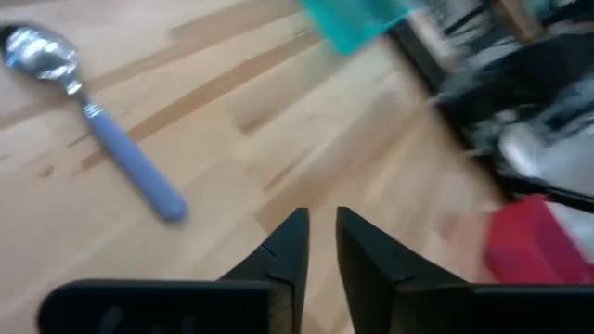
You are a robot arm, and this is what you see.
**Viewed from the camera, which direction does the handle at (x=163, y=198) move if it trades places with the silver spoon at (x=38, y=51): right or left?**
left

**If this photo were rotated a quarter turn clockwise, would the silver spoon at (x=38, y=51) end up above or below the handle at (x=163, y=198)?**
above

